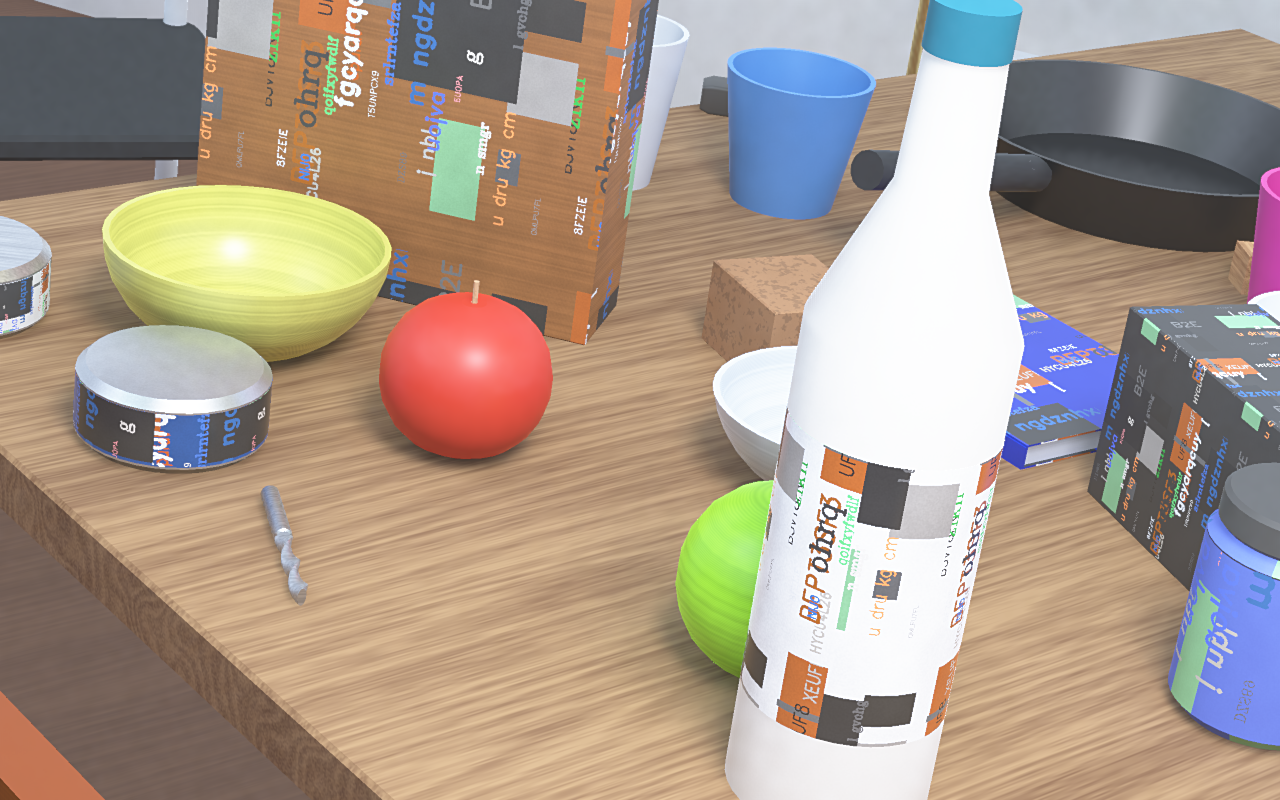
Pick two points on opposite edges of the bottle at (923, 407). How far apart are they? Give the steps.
Actual span ≈ 7.4 cm
Opposite edges: (791, 384), (1007, 422)
Span in pixels = √((1007 - 791)² + (422 - 384)²) = 219 px
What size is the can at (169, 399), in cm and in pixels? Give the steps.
Actual span ≈ 8.3 cm
Opposite edges: (74, 392), (269, 407)
Span in pixels = √((269 - 74)² + (407 - 392)²) = 196 px
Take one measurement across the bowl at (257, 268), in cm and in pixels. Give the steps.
Actual span ≈ 13.4 cm
Opposite edges: (104, 222), (371, 303)
Span in pixels = √((371 - 104)² + (303 - 222)²) = 279 px
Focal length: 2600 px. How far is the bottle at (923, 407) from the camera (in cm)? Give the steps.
Depth = focal length × actual span / span in pixels = 2600 × 7.4 / 219 = 87.9 cm
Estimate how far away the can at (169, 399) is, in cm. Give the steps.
Depth = focal length × actual span / span in pixels = 2600 × 8.3 / 196 = 110.1 cm
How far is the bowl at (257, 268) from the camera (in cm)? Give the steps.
Depth = focal length × actual span / span in pixels = 2600 × 13.4 / 279 = 124.9 cm
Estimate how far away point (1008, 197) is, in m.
1.57
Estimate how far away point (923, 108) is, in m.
0.85
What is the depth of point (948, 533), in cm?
88.5
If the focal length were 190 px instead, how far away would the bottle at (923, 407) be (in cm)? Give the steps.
Depth = focal length × actual span / span in pixels = 190 × 7.4 / 219 = 6.4 cm
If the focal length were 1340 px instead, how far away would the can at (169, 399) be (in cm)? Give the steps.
Depth = focal length × actual span / span in pixels = 1340 × 8.3 / 196 = 56.7 cm
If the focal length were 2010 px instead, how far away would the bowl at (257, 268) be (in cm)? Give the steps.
Depth = focal length × actual span / span in pixels = 2010 × 13.4 / 279 = 96.5 cm
